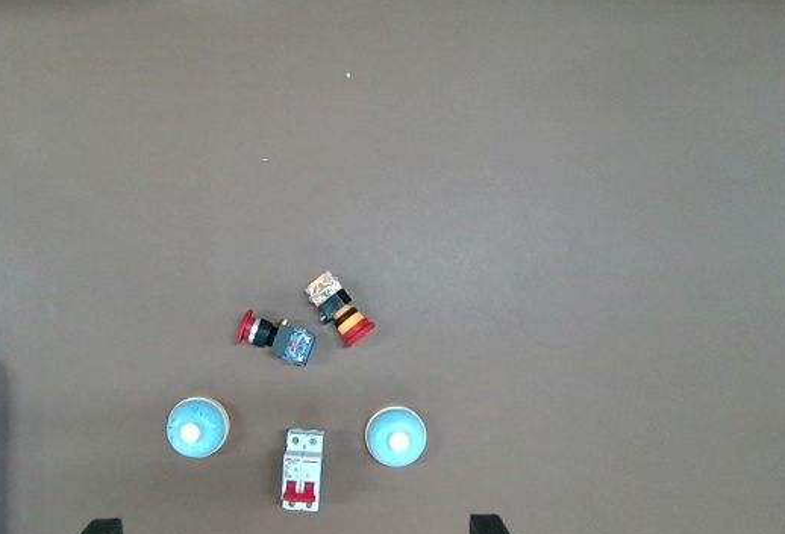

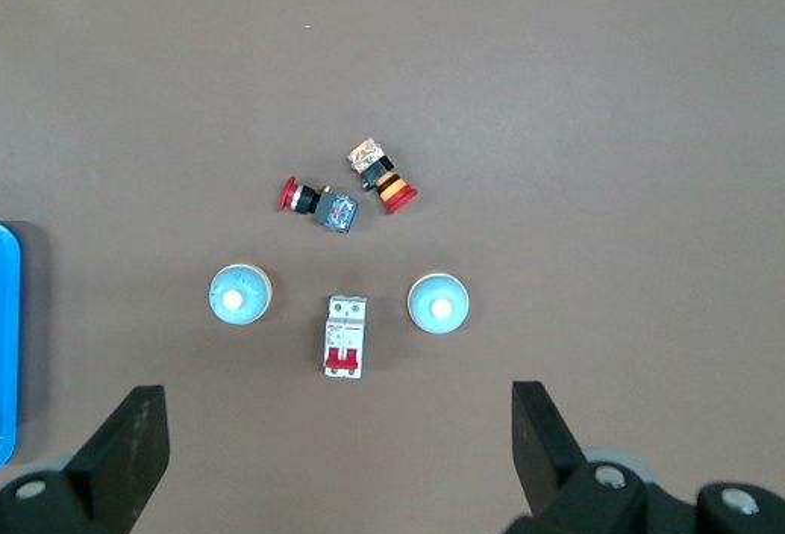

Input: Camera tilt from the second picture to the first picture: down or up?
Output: Up.
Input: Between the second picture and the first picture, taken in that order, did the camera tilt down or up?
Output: Up.
